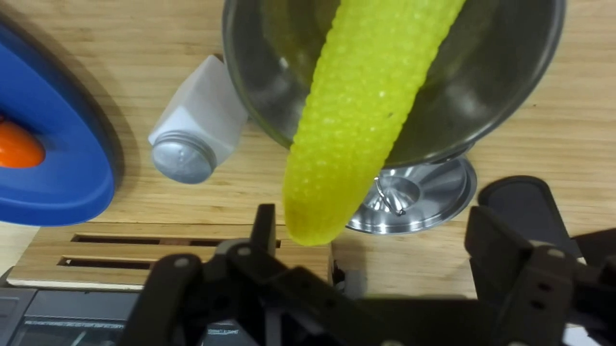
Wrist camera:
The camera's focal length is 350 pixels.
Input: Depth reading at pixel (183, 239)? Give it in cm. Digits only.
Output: 34.8
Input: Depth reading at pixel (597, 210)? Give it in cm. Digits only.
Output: 27.9
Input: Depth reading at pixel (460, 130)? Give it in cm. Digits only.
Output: 15.3
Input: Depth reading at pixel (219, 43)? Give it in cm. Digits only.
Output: 19.9
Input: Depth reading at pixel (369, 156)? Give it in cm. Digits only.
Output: 14.4
